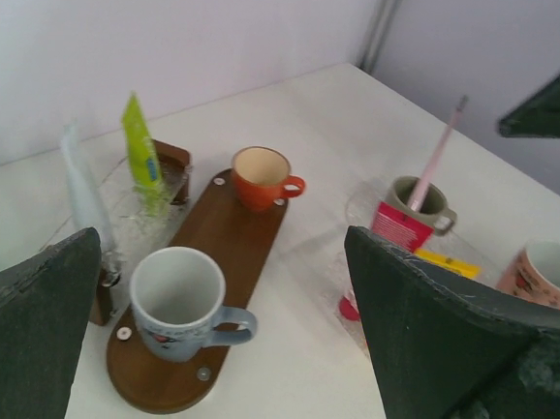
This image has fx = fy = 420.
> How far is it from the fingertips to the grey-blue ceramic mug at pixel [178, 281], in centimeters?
19.6 cm
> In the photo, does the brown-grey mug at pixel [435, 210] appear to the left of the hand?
no
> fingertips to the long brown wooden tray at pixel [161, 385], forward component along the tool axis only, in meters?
0.010 m
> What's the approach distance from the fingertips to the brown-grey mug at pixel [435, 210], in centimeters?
21.3 cm
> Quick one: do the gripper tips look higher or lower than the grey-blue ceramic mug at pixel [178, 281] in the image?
higher
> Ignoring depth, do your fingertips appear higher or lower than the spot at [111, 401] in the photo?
higher
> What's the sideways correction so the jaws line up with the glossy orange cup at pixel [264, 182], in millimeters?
43 mm right
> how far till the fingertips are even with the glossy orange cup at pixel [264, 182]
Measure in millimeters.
221 mm
